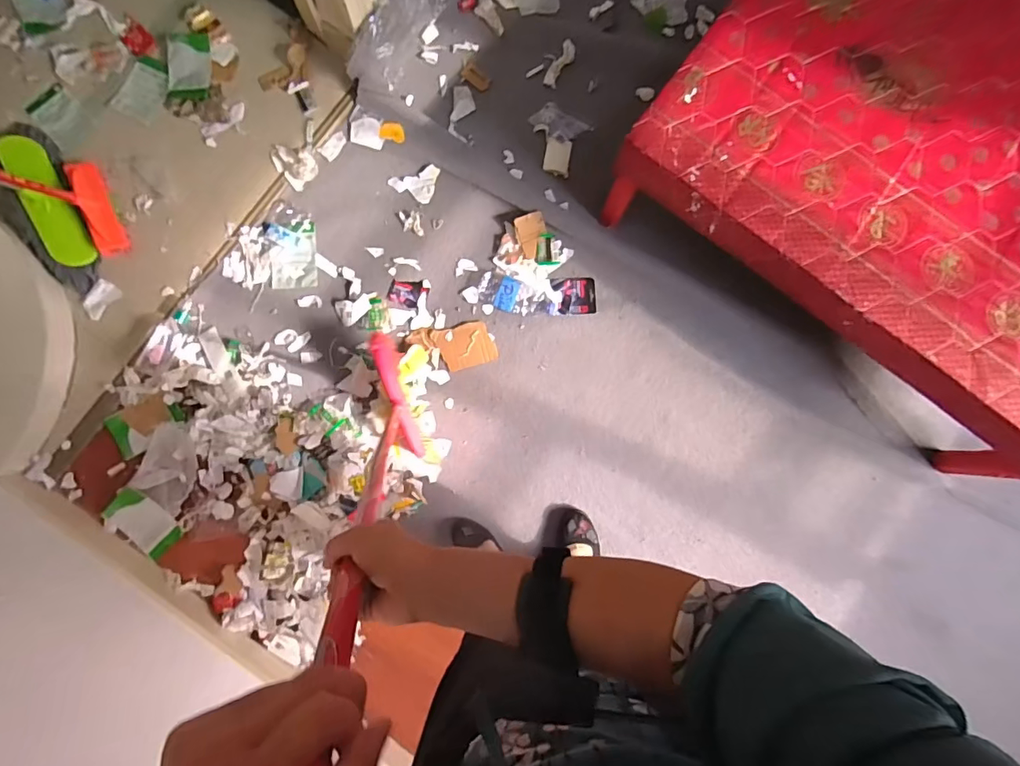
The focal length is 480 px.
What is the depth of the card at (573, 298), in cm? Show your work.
Opposite edges: (551, 287), (595, 287)
Physical span: about 11.8 cm
Apparent span = 595 - 551 = 44 px
Depth = focal length * physical span / apparent span = 480 * 11.8 / 44 = 128.7 cm
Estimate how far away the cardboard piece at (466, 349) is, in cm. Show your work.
Opposite edges: (440, 354), (493, 338)
Physical span: about 14.7 cm
Apparent span = sqrt((493 - 440)^2 + (354 - 338)^2) = 55 px
Depth = focal length * physical span / apparent span = 480 * 14.7 / 55 = 128.3 cm
